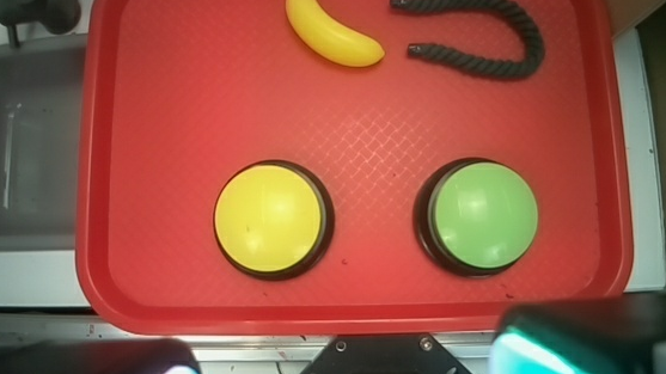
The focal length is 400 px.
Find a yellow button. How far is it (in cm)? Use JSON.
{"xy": [274, 220], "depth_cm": 26.9}
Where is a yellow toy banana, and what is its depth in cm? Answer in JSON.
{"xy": [334, 36], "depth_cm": 29.5}
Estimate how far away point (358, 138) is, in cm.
30.8
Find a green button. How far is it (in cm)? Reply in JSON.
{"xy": [478, 218], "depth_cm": 26.8}
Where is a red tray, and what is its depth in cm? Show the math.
Pixel: (347, 300)
Endpoints: (82, 139), (622, 135)
Span in the image = √((622 − 82)² + (139 − 135)²) = 540 px
Actual span ≈ 42.5 cm
Distance = focal length × actual span / span in the image = 400 × 42.5 / 540 = 31.5 cm
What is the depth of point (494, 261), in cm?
27.1
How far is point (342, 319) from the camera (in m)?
0.292
